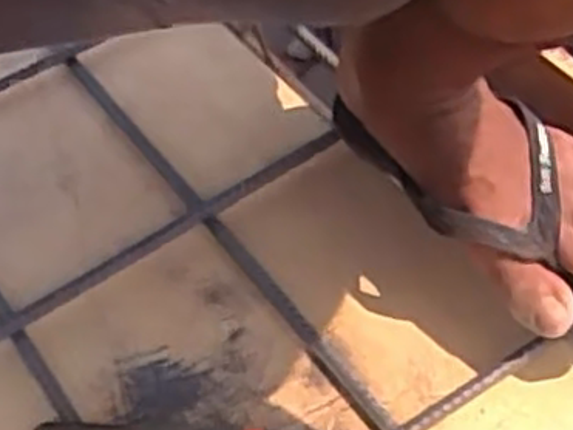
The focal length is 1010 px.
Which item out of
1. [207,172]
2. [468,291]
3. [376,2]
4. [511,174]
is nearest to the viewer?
[376,2]

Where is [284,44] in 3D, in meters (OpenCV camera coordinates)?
(0.000, -0.150, 0.886)

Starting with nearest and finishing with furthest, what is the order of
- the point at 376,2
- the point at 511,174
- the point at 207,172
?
the point at 376,2, the point at 511,174, the point at 207,172

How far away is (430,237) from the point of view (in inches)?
26.84

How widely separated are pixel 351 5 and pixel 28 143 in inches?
13.92

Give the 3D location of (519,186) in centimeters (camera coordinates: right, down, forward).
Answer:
(14.0, -1.7, 59.3)

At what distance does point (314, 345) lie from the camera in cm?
64.1

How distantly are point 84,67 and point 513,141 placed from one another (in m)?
0.36

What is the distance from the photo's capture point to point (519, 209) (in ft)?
1.92

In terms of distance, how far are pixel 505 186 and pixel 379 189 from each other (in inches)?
5.35

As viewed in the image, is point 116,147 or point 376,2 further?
point 116,147

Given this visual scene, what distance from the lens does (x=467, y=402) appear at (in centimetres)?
60.2

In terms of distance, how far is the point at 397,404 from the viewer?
0.62 metres

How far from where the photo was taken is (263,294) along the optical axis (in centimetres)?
67.1

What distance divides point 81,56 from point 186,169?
138 millimetres

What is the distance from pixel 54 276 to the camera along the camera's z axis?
2.288 ft

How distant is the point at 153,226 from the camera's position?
2.383 feet

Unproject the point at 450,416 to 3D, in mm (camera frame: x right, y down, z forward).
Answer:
(100, 122, 608)

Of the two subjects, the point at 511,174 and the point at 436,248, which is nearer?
the point at 511,174

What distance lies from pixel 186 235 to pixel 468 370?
0.21 metres

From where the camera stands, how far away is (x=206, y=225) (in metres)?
0.70

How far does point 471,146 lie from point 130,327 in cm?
25.0

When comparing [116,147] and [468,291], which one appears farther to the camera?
[116,147]
